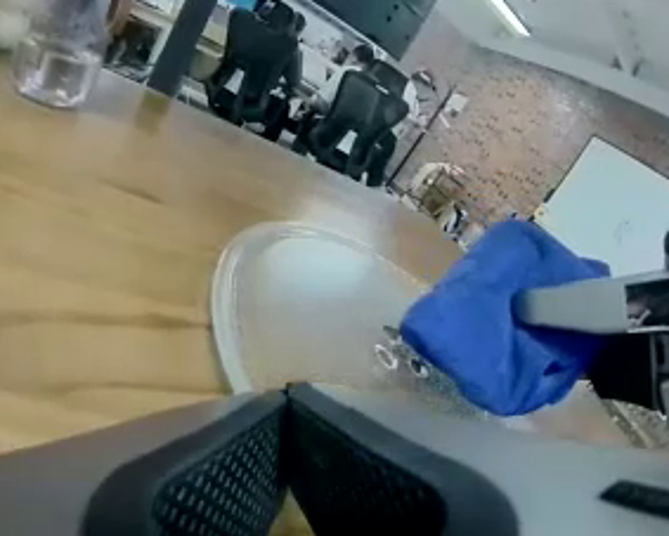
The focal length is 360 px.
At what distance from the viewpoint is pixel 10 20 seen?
20.5cm

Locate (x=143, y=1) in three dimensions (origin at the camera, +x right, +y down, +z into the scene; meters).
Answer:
(-1.064, -1.514, 1.506)

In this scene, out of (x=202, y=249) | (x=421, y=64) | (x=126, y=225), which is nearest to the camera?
(x=126, y=225)

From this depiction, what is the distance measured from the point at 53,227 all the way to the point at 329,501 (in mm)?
167

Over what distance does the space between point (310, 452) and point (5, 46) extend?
429 millimetres

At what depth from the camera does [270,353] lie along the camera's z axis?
0.169m

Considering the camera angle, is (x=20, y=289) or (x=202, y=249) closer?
(x=20, y=289)

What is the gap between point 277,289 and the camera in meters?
0.213

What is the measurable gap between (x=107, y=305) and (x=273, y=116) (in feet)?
8.567

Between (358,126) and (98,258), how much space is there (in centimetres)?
233.2

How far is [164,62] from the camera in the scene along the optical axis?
0.491 m

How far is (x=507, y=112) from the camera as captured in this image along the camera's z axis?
153.90 inches

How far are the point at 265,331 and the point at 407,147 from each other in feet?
15.675

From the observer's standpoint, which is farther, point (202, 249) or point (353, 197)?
point (353, 197)

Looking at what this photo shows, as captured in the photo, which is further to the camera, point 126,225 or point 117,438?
point 126,225

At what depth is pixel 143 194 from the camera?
0.211 m

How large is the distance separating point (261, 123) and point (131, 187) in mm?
2497

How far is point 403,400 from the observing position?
0.200 metres

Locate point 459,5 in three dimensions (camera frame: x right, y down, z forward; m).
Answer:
(1.639, -3.130, 3.623)

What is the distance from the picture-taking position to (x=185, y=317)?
0.521 ft

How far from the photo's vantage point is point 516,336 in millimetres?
235

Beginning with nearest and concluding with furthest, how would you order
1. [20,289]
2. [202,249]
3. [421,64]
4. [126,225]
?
1. [20,289]
2. [126,225]
3. [202,249]
4. [421,64]

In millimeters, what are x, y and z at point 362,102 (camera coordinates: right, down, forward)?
(204, -1066, 2170)
